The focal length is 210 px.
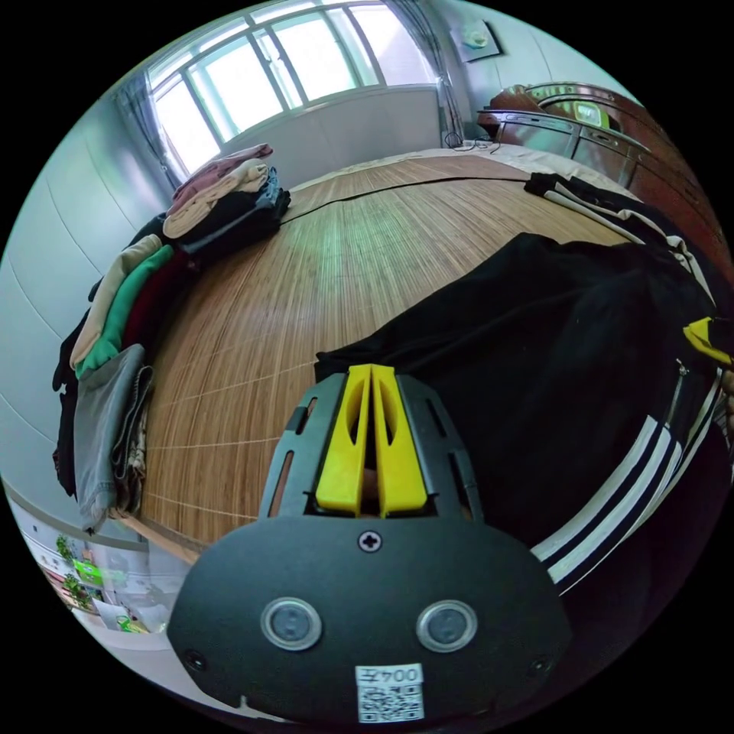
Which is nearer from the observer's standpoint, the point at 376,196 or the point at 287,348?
the point at 287,348

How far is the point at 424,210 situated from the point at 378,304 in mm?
308

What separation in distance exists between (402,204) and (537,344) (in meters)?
0.463

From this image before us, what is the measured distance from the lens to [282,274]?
0.359 meters

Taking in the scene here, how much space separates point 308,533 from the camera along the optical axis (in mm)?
46

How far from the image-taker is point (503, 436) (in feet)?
0.403

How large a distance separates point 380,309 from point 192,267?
2.514 ft

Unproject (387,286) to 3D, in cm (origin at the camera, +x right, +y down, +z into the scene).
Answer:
(2.0, -11.1, 26.0)

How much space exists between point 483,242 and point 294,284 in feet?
1.010

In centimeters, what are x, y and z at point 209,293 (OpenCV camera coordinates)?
(-42.3, -20.8, 44.2)

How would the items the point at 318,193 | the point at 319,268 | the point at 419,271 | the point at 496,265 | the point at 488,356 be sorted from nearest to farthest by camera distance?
the point at 488,356
the point at 496,265
the point at 419,271
the point at 319,268
the point at 318,193

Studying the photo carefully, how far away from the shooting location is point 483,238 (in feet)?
0.899

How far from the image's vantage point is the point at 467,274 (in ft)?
0.726

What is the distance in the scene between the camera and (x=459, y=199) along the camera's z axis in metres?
0.378

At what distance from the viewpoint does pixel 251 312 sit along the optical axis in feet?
1.043

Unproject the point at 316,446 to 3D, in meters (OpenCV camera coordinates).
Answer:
(-0.021, 0.027, 0.076)

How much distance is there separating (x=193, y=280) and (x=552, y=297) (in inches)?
36.50

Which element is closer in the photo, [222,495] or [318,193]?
[222,495]

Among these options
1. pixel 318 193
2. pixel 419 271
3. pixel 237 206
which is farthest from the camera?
pixel 318 193

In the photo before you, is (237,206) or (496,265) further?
(237,206)

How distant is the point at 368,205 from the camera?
45.9 cm

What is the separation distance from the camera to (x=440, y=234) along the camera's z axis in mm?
303

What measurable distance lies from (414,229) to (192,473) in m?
0.495
